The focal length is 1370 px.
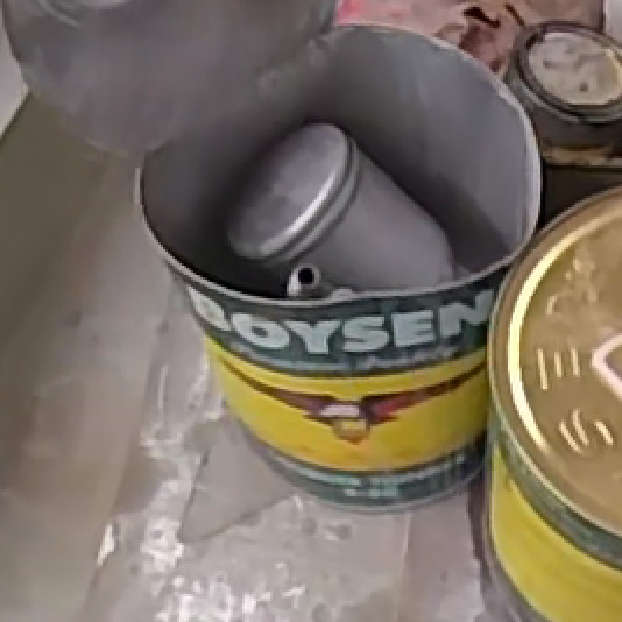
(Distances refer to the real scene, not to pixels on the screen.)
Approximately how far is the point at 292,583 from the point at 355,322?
0.637 feet

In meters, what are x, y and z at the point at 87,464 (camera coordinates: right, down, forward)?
(-0.120, 0.083, 0.749)

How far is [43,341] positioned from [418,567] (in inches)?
10.15

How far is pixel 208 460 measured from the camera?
0.75m

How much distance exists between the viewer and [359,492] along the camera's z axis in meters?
0.70

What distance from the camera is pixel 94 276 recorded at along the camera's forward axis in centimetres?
81.7

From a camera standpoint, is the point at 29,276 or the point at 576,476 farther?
the point at 29,276

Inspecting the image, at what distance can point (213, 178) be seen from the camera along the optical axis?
0.65 m

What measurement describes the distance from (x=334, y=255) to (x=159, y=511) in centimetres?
18.5

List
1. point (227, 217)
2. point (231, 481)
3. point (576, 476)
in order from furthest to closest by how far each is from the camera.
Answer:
point (231, 481)
point (227, 217)
point (576, 476)

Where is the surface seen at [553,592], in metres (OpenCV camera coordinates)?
(0.113, 0.131, 0.637)

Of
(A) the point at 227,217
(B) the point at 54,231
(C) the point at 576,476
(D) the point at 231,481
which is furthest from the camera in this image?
(B) the point at 54,231

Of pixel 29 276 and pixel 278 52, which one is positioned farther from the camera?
pixel 29 276

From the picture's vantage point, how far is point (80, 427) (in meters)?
0.77

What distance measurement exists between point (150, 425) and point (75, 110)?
0.774 feet

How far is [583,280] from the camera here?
55.1 cm

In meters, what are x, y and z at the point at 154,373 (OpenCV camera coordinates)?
(-0.088, 0.035, 0.780)

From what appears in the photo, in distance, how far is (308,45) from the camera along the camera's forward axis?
61.2cm

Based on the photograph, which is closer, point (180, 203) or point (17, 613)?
point (180, 203)

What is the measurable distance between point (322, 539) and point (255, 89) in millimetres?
247

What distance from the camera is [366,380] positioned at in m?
0.61

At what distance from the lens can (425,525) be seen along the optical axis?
71.3 cm

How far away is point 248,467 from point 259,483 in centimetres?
1.2
